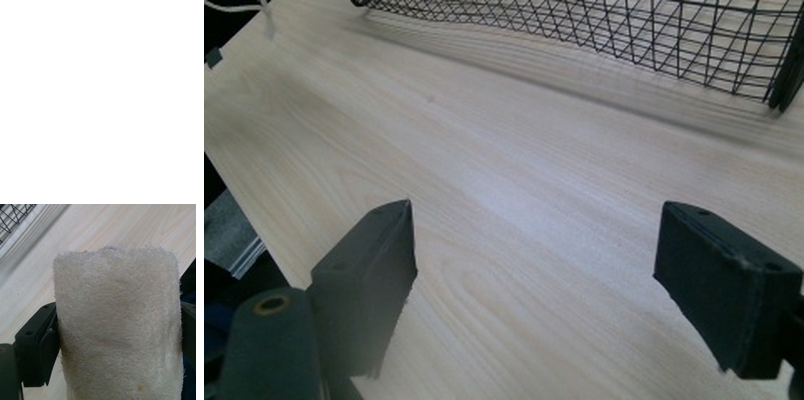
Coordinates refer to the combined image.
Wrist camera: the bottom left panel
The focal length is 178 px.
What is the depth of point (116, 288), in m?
0.070
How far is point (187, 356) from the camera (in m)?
0.085
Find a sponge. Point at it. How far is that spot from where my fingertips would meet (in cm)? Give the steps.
Where the fingertips would meet: pixel (117, 313), depth ≈ 11.4 cm
Sponge: pixel (117, 326), depth ≈ 7.3 cm
Ahead = object depth - fingertip depth = 7.3 - 11.4 = -4.1 cm
Right of the fingertips ≈ -0.3 cm
Down from the fingertips ≈ 0.3 cm
Distance = sqrt(ahead^2 + right^2 + down^2) = sqrt((-4.1)^2 + (-0.3)^2 + 0.3^2) = 4.1 cm
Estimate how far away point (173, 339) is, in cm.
8.1
